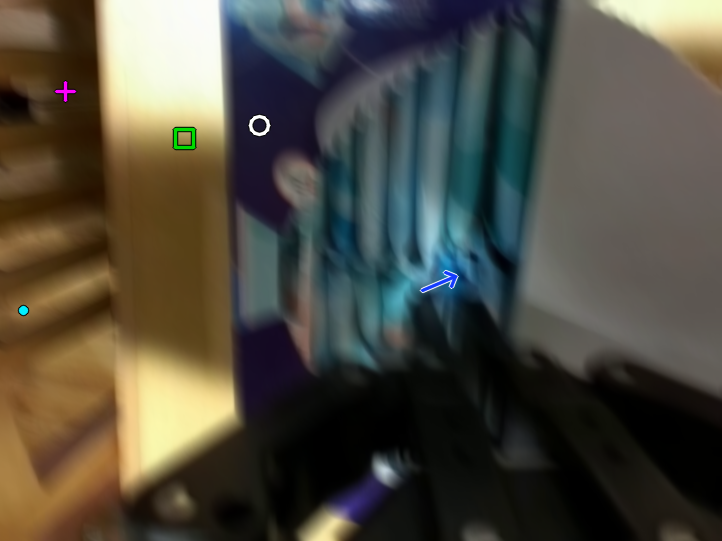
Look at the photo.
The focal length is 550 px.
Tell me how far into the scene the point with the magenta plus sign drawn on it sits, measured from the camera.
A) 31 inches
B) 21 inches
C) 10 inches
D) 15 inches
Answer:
D
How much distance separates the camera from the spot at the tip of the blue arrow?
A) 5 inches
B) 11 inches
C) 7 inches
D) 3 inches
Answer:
C
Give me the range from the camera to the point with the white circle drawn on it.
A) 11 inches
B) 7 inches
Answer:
B
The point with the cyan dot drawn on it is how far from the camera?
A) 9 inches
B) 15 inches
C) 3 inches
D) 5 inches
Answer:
B
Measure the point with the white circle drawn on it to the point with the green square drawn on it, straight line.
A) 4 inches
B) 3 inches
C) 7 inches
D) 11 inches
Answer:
C
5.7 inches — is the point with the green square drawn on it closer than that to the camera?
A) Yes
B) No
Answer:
B
